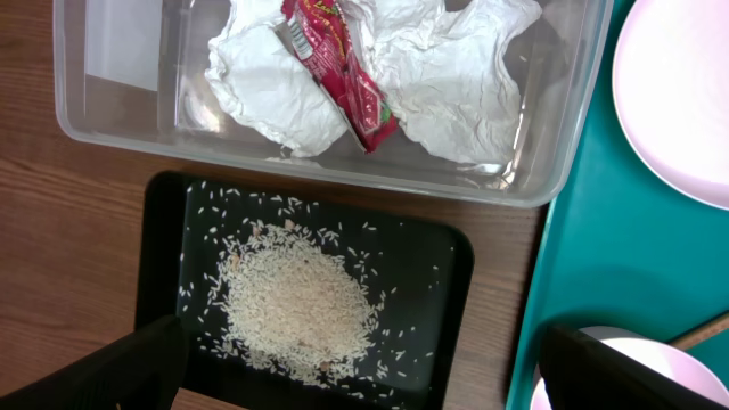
the pale pink round bowl at column 672, row 51 offset left or right of the jaws = 20.7 cm right
fingertip plane to the red wrapper = 22.8 cm
the black tray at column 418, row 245 along-axis distance ahead of gripper = 18.7 cm
side shift to align with the red wrapper = 3.6 cm left
the black tray lateral position vs fingertips = 4.3 cm right
gripper advance to level with the pale pink round bowl at column 672, row 51 = 19.7 cm
